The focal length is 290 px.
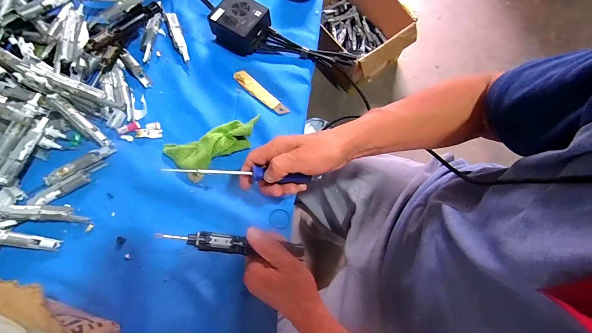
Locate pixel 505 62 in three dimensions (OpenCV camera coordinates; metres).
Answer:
(0.852, -0.421, 1.173)

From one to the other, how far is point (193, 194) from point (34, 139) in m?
0.239

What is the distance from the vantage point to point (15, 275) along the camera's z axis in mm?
378

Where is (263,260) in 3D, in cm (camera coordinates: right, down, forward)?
(-3.7, 10.8, 32.9)

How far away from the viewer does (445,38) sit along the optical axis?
123.6 cm

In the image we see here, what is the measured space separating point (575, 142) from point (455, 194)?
191mm

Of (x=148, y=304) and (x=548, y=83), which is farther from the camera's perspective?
(x=148, y=304)

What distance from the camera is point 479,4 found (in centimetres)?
127.7

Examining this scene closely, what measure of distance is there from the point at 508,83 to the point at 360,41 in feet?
3.197

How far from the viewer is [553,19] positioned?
120.7cm

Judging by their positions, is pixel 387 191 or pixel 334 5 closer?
pixel 387 191

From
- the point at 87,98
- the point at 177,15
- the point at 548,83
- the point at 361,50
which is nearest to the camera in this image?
the point at 548,83

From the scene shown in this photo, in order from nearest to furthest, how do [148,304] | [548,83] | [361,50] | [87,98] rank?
[548,83] → [148,304] → [87,98] → [361,50]

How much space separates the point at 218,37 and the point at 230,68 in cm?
6.3

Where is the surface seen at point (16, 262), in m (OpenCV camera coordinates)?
(-0.372, 0.128, 0.384)

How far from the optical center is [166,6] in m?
0.533

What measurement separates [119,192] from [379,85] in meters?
1.047

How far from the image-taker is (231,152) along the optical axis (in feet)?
1.421

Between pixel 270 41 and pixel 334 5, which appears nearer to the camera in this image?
pixel 270 41

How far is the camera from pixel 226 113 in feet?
1.519

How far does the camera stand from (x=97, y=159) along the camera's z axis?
1.392 ft

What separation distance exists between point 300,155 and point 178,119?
0.246 meters

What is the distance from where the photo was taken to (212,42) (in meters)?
0.509
